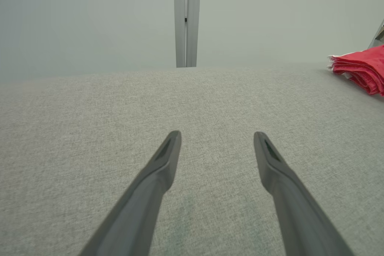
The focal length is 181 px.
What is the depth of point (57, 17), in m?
0.448
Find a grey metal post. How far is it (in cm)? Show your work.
Position in the image: (186, 33)
Endpoints: (175, 33), (198, 33)
Apparent size = 198 - 175 = 23 px
Actual size ≈ 7.5 cm
Depth = focal length × actual size / apparent size = 181 × 7.5 / 23 = 59.0 cm
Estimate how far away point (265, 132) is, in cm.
20.6
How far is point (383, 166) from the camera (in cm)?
18.8
